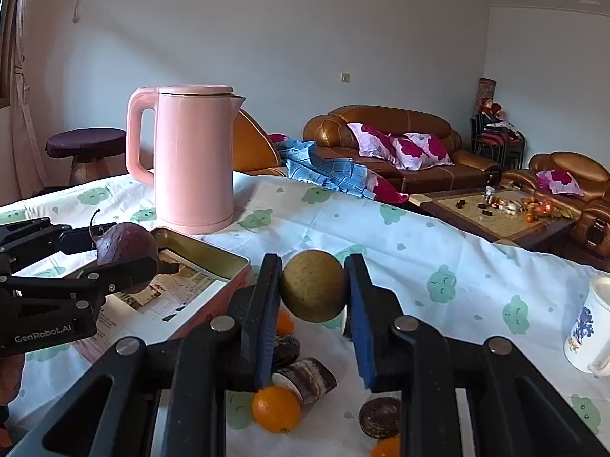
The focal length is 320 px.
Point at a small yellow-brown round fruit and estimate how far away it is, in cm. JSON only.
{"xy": [313, 281], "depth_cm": 10.1}
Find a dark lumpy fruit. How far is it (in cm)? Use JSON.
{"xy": [379, 417], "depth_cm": 18.9}
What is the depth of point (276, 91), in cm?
271.0
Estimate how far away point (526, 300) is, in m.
0.342
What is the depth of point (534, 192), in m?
2.560
